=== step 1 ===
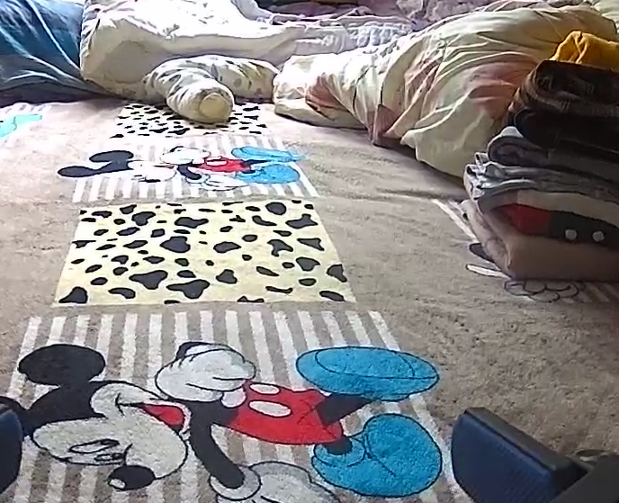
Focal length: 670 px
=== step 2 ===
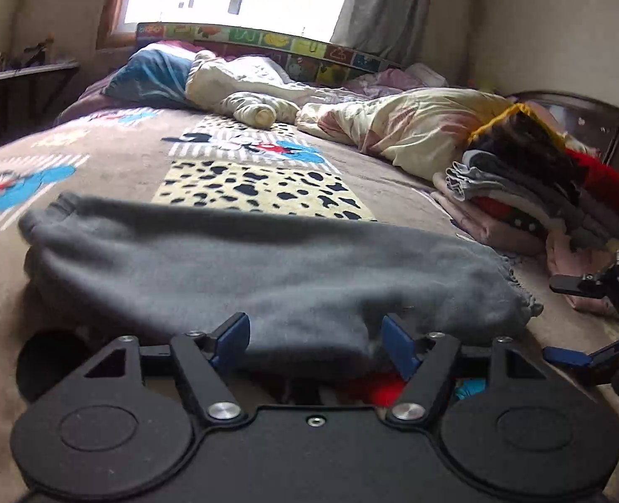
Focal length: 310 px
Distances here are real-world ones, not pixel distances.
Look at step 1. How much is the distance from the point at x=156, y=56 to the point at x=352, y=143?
They're about 0.541 metres apart.
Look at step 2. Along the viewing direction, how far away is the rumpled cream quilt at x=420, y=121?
That's 0.662 metres.
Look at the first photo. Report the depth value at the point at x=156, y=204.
The depth is 0.876 metres.
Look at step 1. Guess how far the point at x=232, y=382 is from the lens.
The depth is 0.538 metres.
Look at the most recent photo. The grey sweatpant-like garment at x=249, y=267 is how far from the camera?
0.186 metres or so.
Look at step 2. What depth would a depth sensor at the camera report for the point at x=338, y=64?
Looks like 1.333 metres.
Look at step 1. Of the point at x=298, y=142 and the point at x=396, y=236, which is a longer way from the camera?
My answer is the point at x=298, y=142.
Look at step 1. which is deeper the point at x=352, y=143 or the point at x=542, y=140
Farther: the point at x=352, y=143
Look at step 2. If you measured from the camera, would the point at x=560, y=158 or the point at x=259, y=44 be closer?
Closer: the point at x=560, y=158
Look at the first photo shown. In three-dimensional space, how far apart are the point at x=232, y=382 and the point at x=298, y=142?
Approximately 0.693 metres.
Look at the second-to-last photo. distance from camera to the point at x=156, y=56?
Roughly 1.427 metres from the viewpoint.
